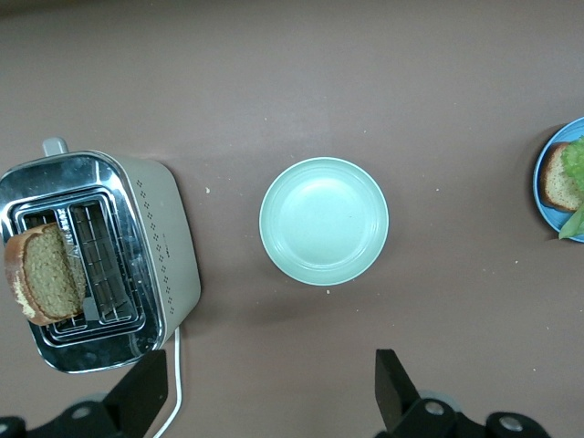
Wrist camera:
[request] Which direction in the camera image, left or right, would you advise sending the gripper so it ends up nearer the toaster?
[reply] left
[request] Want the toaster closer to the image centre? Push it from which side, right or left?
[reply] left
